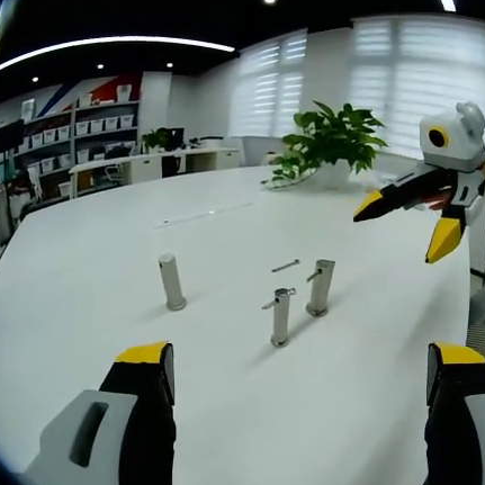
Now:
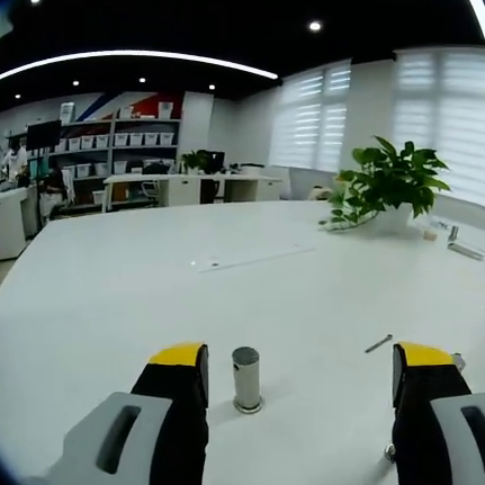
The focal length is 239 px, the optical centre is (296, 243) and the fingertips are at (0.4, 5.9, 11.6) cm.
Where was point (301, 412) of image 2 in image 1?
[212, 309]
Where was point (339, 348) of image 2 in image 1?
[251, 269]
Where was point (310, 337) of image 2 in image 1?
[230, 263]
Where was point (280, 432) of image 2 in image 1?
[195, 322]
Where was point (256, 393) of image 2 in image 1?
[179, 293]
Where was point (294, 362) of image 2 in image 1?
[214, 279]
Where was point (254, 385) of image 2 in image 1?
[175, 283]
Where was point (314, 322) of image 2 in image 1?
[237, 254]
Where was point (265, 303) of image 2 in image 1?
[201, 245]
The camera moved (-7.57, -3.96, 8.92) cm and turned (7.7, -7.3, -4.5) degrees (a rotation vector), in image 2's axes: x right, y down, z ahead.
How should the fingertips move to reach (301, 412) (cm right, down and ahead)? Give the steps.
Match in image 1: (212, 309)
Lens distortion: too large to triangulate
Estimated depth ≈ 16.8 cm
Right of the camera ≈ 0.4 cm
Down from the camera ≈ 14.6 cm
Offset = (right, down, depth) − fingertips = (0.4, 14.6, 16.8) − (0.4, 5.9, 11.6) = (0.0, 8.7, 5.2) cm
Is that point where the fingertips would close? no
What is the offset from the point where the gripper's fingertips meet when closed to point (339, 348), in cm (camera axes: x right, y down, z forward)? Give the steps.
Match in image 1: (251, 269)
Lens distortion: too large to triangulate
Estimated depth ≈ 25.5 cm
Right of the camera ≈ 4.9 cm
Down from the camera ≈ 12.2 cm
Offset = (right, down, depth) − fingertips = (4.9, 12.2, 25.5) − (0.4, 5.9, 11.6) = (4.5, 6.3, 13.9) cm
Is that point where the fingertips would close? no
